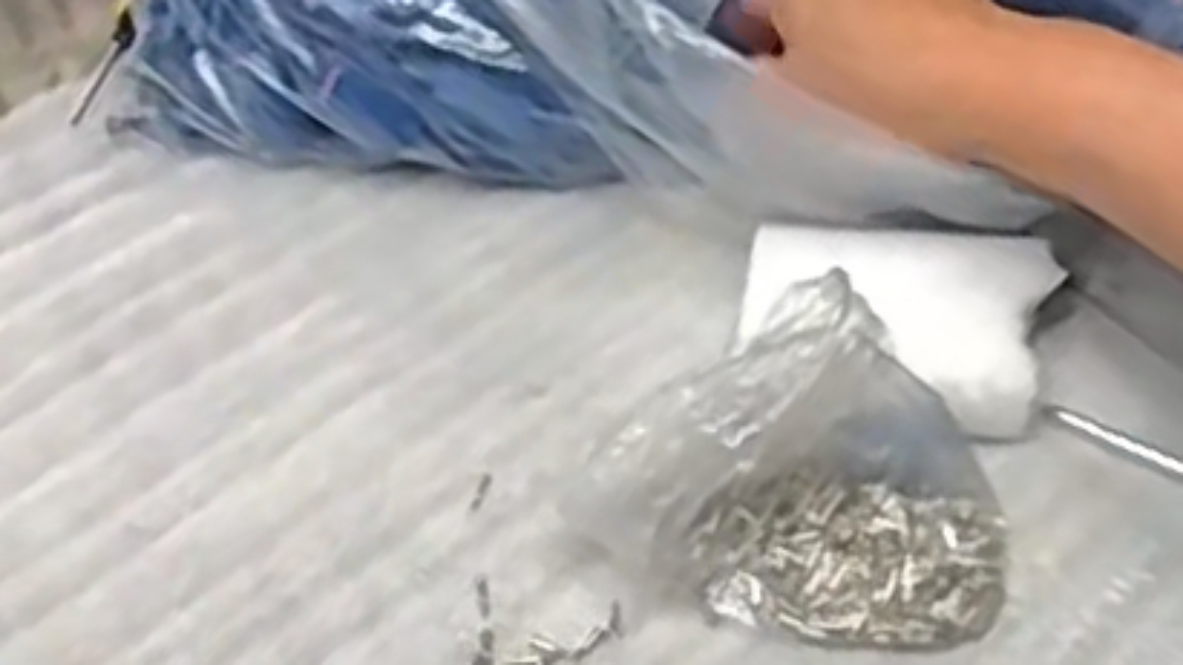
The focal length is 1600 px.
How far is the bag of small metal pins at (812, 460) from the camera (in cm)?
38.8
